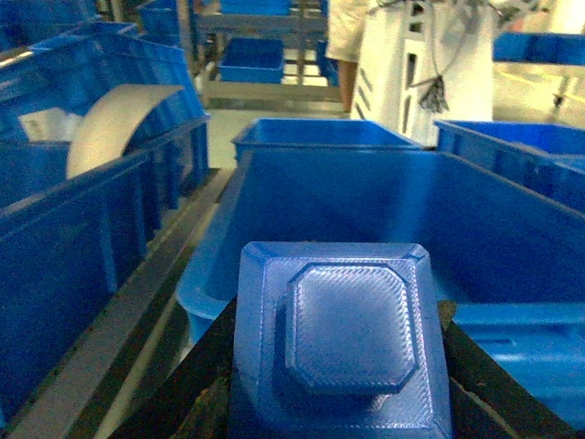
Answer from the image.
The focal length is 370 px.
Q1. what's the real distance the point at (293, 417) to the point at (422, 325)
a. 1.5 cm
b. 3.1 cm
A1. b

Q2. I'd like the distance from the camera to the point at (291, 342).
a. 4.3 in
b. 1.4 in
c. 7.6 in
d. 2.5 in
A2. d

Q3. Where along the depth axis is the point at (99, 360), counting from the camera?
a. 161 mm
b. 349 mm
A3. b

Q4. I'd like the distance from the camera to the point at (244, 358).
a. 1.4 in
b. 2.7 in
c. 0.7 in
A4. b

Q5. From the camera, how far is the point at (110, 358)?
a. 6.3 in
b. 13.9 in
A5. b

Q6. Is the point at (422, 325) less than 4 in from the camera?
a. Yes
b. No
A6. a

